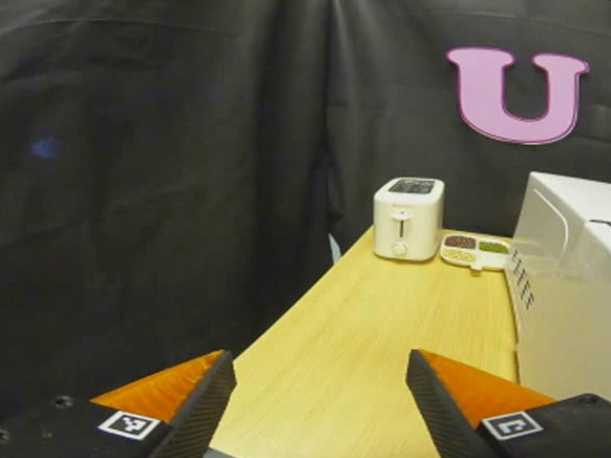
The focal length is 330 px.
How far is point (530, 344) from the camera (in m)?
0.33
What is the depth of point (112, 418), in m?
0.06
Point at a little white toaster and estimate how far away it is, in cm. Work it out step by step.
Position in the image: (406, 202)
Opposite edges: (374, 219), (441, 219)
Span in pixels = 441 - 374 = 67 px
Physical span ≈ 12.8 cm
Distance from the camera = focal length × physical span / span in pixels = 330 × 12.8 / 67 = 63.0 cm
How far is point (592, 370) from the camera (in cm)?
17.4
